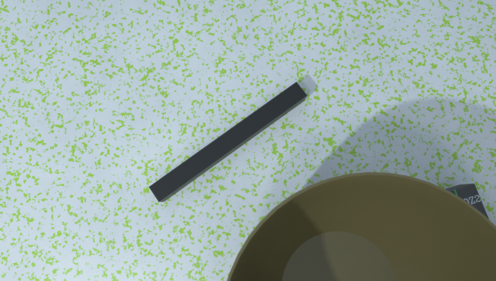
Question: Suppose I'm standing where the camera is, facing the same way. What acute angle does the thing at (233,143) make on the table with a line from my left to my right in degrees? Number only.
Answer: 36

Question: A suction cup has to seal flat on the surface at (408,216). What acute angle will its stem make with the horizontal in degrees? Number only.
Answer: 29

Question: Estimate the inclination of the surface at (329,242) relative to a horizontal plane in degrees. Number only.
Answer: 0

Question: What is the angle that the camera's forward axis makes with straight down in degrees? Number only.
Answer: 10

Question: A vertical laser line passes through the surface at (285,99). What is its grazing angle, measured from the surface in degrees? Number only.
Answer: 90

